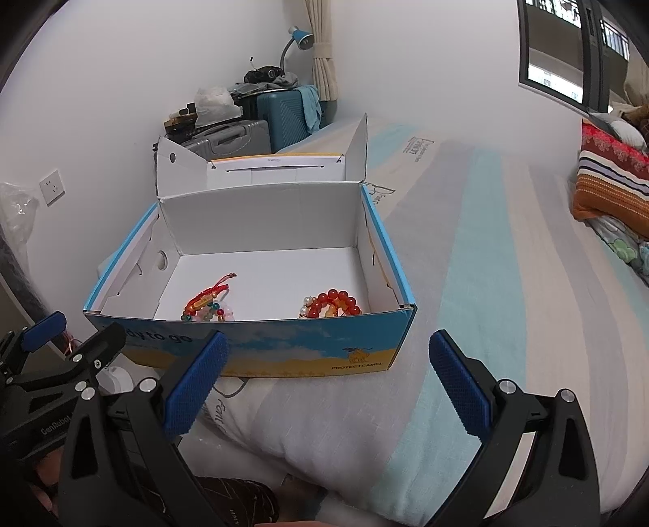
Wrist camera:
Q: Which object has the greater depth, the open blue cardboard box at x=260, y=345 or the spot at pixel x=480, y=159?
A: the spot at pixel x=480, y=159
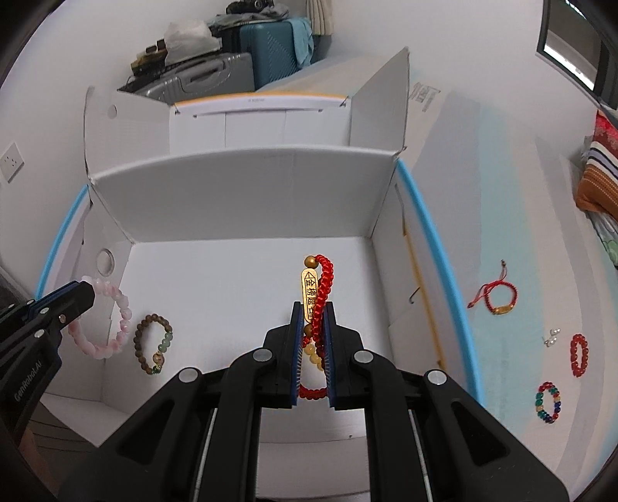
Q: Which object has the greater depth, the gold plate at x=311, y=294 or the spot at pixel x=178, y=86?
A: the spot at pixel x=178, y=86
